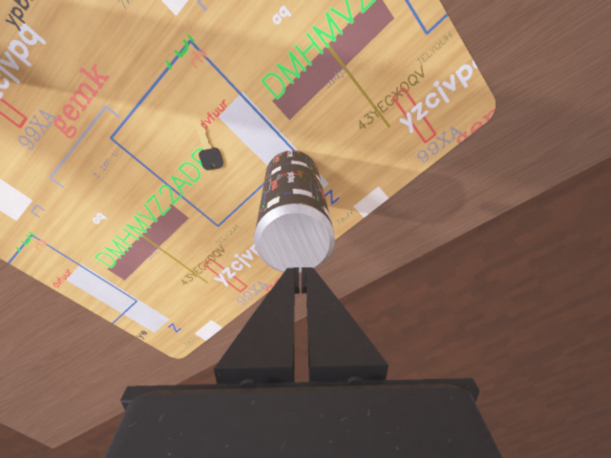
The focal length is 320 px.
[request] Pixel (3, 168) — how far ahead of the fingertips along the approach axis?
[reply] 0.161 m
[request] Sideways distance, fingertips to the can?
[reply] 0.004 m left
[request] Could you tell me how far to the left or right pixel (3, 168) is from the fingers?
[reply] 0.282 m left
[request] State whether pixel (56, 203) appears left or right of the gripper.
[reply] Left
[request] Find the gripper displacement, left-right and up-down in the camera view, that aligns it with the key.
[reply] 0.086 m left, 0.020 m up
